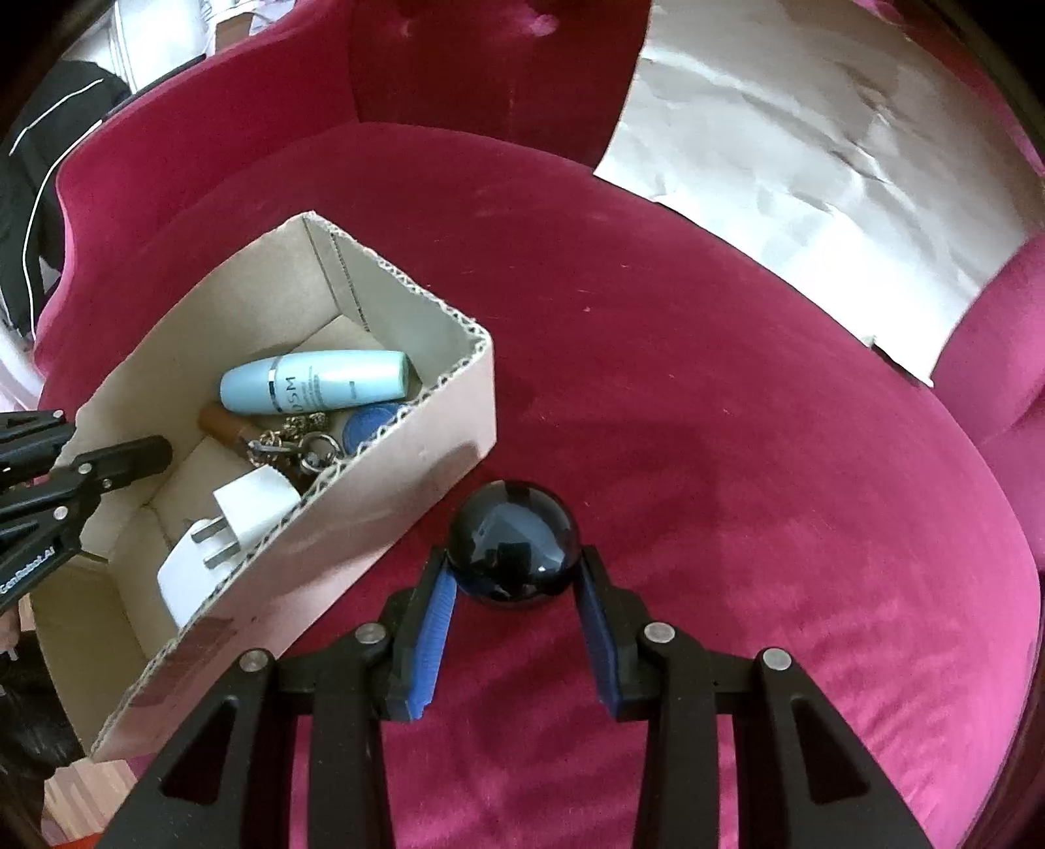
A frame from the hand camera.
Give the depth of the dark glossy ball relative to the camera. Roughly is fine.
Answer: Close to 0.10 m.
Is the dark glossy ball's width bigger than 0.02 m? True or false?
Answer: true
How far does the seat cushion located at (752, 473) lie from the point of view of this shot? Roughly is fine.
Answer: I'd estimate 0.16 m.
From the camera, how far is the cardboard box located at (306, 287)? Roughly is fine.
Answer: It's about 0.16 m away.
